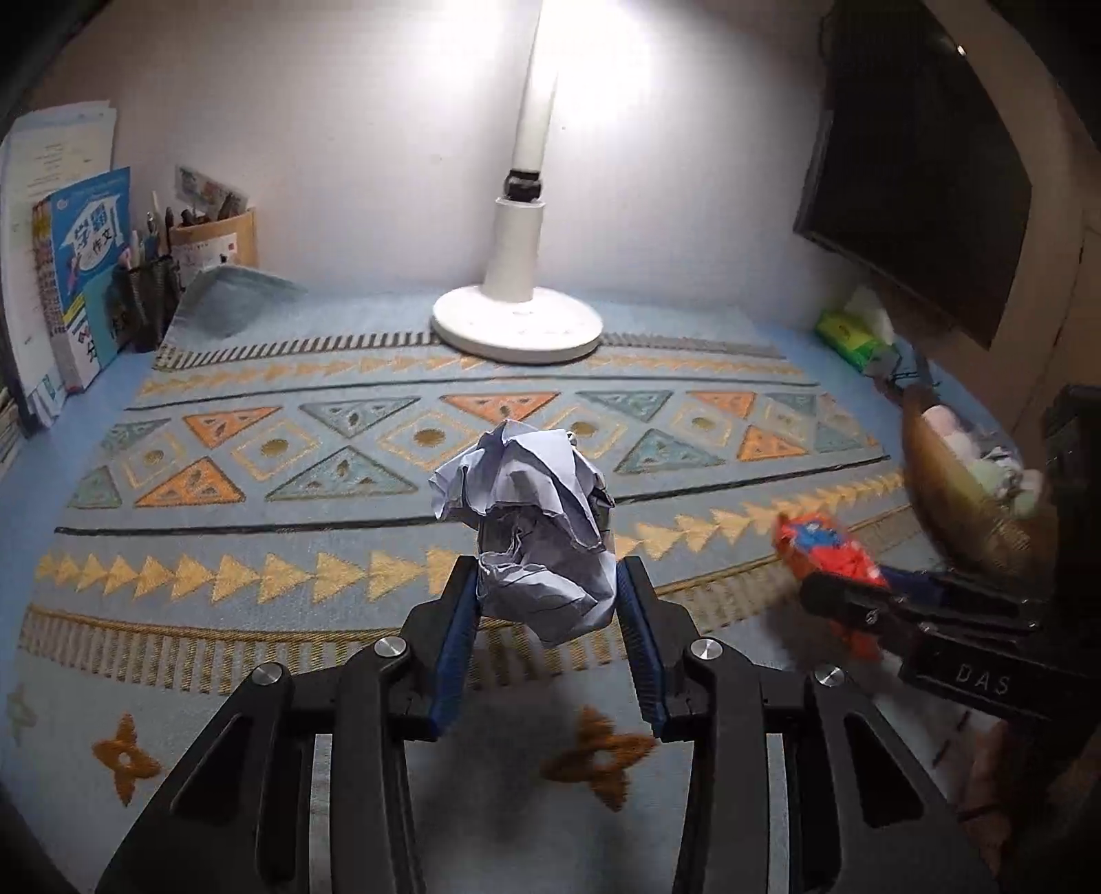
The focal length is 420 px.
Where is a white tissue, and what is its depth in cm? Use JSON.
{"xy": [533, 498], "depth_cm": 10.1}
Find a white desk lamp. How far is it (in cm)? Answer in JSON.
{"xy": [506, 318], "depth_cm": 35.6}
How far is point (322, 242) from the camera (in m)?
0.352
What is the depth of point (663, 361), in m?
0.375
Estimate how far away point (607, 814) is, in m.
0.108
